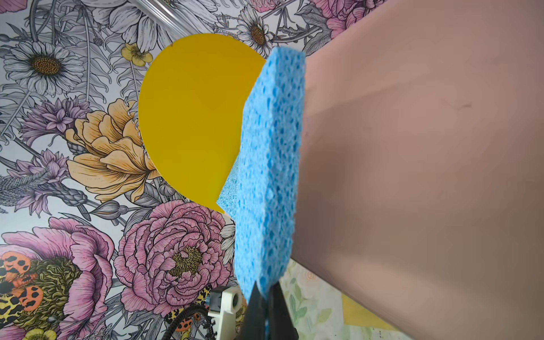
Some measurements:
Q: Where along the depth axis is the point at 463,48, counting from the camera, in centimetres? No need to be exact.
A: 9 cm.
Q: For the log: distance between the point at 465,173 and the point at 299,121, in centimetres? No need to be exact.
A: 6 cm.
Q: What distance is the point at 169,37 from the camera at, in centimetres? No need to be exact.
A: 57 cm.
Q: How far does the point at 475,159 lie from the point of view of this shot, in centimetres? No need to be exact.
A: 7 cm.
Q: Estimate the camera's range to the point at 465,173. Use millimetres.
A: 71 mm.
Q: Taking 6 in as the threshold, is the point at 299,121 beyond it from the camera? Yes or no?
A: No.
